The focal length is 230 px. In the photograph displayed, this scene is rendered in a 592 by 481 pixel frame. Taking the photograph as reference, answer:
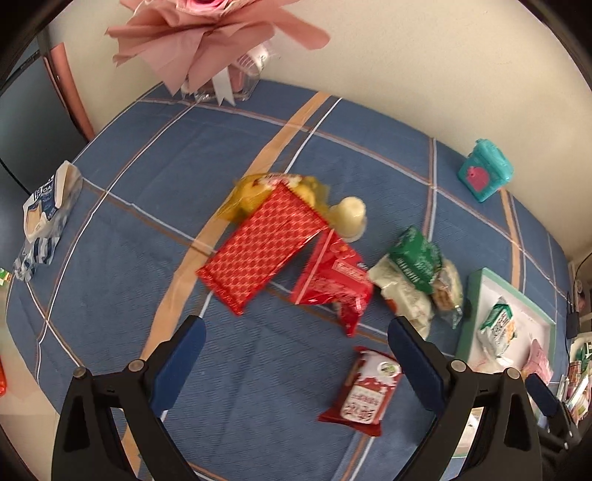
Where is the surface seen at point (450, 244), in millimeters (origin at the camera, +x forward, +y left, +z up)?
(249, -204, 13)

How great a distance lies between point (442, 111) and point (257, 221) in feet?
1.411

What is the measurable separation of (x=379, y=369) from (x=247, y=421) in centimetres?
12.6

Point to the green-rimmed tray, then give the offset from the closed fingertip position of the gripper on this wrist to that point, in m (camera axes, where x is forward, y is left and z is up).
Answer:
(472, 296), offset (0.080, -0.214, -0.016)

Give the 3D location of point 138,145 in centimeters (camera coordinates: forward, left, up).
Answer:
(27.9, 25.9, 18.1)

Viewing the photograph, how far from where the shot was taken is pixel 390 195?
0.880 ft

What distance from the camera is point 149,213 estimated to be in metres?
0.232

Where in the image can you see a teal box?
(485, 170)

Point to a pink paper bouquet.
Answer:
(207,33)

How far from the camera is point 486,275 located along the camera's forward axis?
0.710 feet

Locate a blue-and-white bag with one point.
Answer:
(44,221)

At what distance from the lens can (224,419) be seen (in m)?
0.161

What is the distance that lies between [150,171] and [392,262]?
0.324 m

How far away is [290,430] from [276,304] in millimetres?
123

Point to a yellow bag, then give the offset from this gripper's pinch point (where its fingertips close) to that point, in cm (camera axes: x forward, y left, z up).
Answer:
[250,192], offset (7.7, 4.2, 9.3)

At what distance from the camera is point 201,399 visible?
16.6 centimetres

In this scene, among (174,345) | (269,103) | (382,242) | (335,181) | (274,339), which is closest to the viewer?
(174,345)

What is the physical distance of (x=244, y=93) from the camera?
0.332 m

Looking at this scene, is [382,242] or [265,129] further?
[265,129]

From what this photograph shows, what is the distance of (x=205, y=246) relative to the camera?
22.2 cm

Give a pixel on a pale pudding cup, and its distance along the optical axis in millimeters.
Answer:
(350, 217), 217 millimeters

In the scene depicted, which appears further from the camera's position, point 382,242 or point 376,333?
point 382,242

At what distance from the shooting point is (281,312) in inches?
8.11
